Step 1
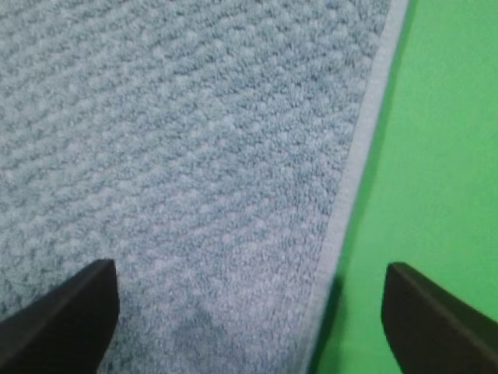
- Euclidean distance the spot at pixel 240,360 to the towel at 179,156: 87 millimetres.
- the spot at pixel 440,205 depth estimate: 156 millimetres.
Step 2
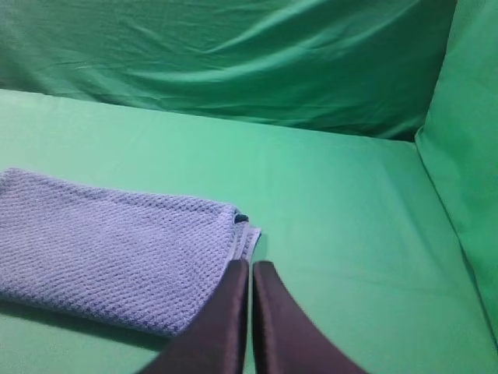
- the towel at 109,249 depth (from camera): 494 millimetres.
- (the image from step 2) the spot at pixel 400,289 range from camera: 489 millimetres.
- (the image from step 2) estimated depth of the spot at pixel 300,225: 571 millimetres.
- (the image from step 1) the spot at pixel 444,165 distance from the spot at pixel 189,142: 104 millimetres.
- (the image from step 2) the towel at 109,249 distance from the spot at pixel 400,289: 373 millimetres.
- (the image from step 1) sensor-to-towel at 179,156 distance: 160 millimetres.
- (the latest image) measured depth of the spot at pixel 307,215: 588 millimetres.
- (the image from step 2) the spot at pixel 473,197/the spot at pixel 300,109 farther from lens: The spot at pixel 300,109.
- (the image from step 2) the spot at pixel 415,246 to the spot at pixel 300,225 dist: 163 millimetres.
